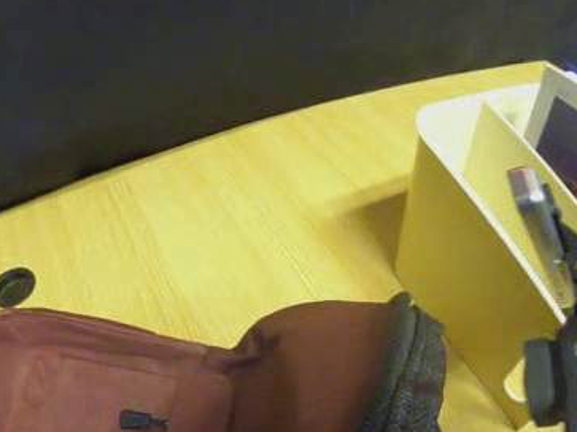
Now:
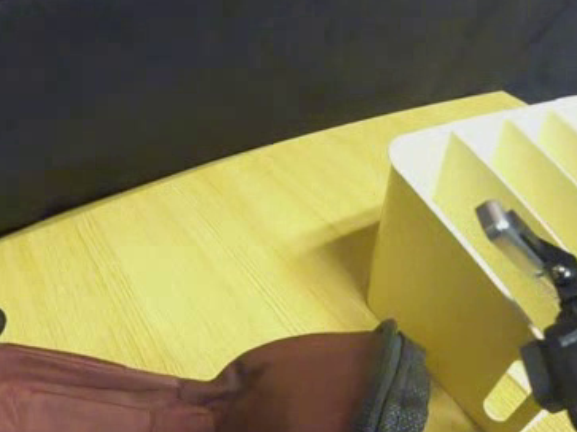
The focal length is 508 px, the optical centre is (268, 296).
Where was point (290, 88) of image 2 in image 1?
[323, 52]
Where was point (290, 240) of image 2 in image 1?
[319, 205]
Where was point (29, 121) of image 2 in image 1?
[58, 89]
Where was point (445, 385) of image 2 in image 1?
[466, 357]
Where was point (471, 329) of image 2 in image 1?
[495, 301]
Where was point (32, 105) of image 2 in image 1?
[60, 73]
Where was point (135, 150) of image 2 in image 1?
[167, 114]
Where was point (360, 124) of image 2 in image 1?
[397, 89]
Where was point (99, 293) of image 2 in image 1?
[129, 257]
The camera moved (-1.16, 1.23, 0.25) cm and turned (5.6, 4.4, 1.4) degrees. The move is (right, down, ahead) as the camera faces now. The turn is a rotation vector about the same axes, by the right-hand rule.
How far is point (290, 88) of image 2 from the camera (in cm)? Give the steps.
Same point in image 1: (323, 52)
Lens distortion: too large to triangulate
Estimated depth ≈ 60.2 cm
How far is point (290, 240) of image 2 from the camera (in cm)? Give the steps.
Same point in image 1: (319, 205)
Lens distortion: too large to triangulate
Estimated depth ≈ 58.4 cm
